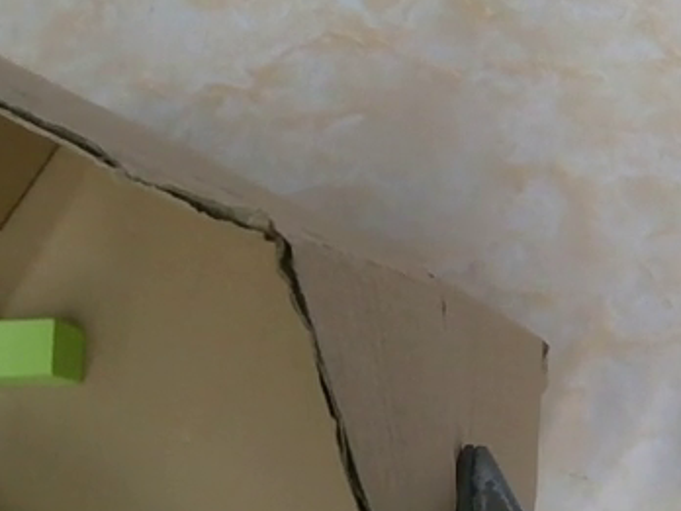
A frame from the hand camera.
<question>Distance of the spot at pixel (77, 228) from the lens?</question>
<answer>40.9 cm</answer>
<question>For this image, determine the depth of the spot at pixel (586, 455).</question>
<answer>34.3 cm</answer>
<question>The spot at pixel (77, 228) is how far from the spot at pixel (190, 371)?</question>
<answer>8.6 cm</answer>
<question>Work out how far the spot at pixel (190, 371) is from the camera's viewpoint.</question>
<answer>38.2 cm</answer>
